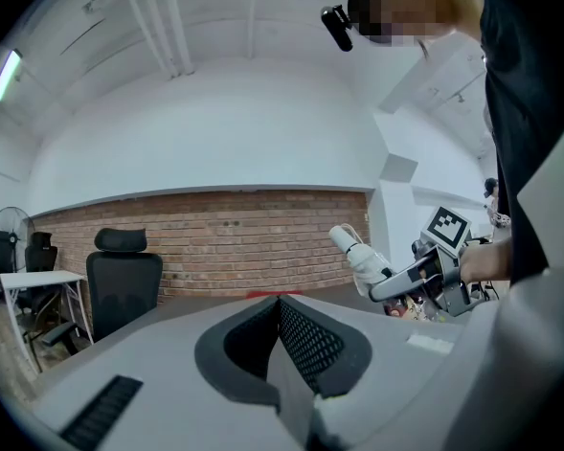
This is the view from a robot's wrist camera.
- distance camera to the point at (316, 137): 101.0 cm.
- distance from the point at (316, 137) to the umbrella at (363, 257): 109.0 cm.
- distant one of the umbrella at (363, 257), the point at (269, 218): The point at (269, 218).
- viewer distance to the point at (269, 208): 103.8 cm.
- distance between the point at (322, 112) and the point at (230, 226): 124.4 cm.
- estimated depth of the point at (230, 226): 98.1 cm.
